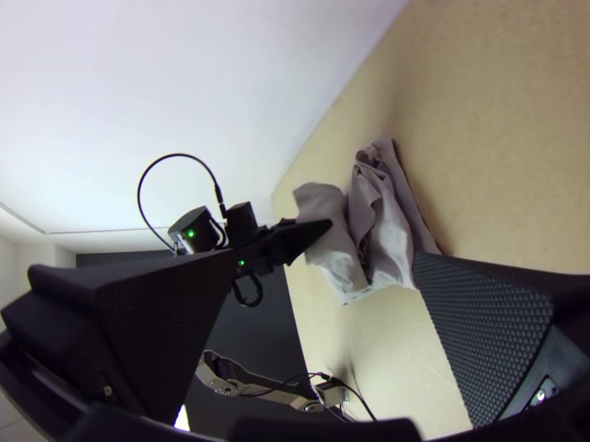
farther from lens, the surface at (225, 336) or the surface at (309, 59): The surface at (225, 336)
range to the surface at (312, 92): 54.0 cm
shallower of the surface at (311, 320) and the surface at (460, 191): The surface at (460, 191)
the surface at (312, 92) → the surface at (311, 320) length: 63.1 cm
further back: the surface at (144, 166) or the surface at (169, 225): The surface at (169, 225)
